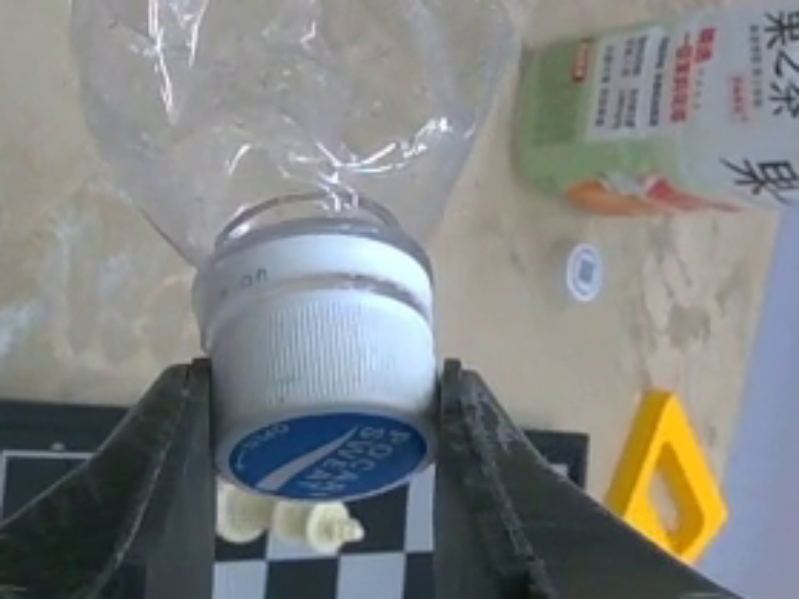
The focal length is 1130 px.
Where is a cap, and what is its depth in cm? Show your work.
Position in the image: (319, 313)
Endpoints: (308, 224), (327, 499)
Size in the image = √((327 - 308)² + (499 - 224)²) = 276 px
Real size ≈ 3.5 cm
Depth = focal length · real size / size in the image = 1130 · 3.5 / 276 = 14.3 cm
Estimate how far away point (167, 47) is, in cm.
15.0
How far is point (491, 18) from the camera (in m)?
0.168
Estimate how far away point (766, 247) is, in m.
0.713
